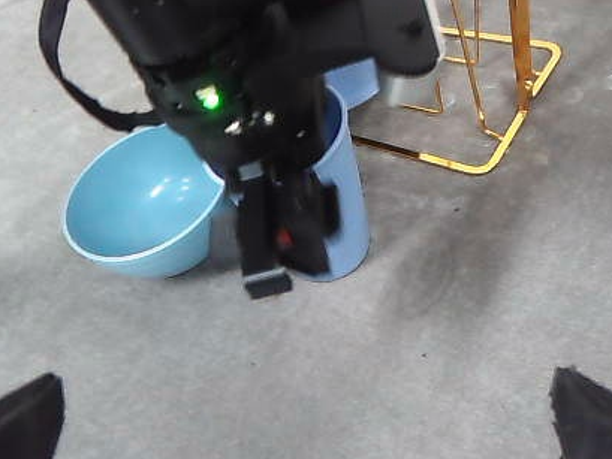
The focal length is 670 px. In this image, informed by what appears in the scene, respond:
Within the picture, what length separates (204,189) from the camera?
0.485m

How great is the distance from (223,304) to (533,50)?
284mm

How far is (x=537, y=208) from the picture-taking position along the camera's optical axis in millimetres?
403

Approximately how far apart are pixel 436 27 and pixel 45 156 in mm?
447

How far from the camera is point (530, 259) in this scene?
1.262 ft

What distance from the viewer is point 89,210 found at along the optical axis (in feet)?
1.536

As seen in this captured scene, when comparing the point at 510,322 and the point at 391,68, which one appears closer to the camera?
the point at 391,68

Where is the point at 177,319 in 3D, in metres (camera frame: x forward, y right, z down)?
(0.441, -0.084, 0.059)

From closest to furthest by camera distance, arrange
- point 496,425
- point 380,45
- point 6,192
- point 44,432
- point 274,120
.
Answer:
point 44,432
point 380,45
point 274,120
point 496,425
point 6,192

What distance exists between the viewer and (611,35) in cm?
47.0

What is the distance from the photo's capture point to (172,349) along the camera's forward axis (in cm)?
42.7

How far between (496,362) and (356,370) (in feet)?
0.248

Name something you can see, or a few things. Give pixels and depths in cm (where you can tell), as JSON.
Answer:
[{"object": "cup", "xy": [346, 229]}, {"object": "bowl", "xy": [139, 205], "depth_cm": 49.0}]

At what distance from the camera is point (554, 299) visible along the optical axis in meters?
0.365

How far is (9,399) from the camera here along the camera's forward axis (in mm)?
109

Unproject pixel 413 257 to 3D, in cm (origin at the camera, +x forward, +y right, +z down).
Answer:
(41.1, 6.6, 1.7)

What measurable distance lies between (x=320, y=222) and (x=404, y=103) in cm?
22.3

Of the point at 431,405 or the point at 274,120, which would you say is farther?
the point at 431,405
